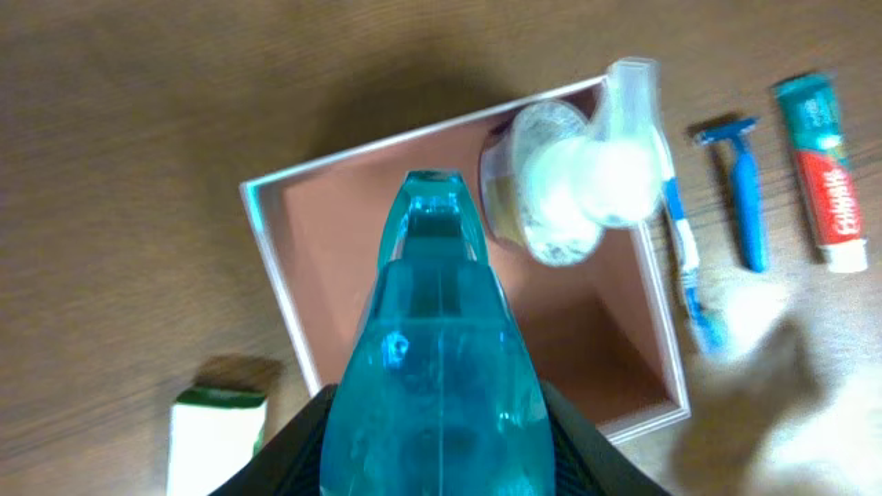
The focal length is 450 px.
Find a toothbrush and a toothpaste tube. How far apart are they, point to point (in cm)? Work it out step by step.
Toothbrush: at (709, 328), depth ≈ 33.7 cm
Toothpaste tube: at (804, 94), depth ≈ 32.4 cm
Difference across the image ≈ 18.5 cm
Depth difference = 33.7 - 32.4 = 1.3 cm
Straight-line distance = √(difference across the image² + depth difference²) = √(18.5² + 1.3²) = 18.5 cm
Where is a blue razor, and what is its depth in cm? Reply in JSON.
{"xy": [733, 131], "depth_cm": 32.2}
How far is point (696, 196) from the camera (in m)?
0.334
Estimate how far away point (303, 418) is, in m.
0.076
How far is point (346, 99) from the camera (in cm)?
30.9
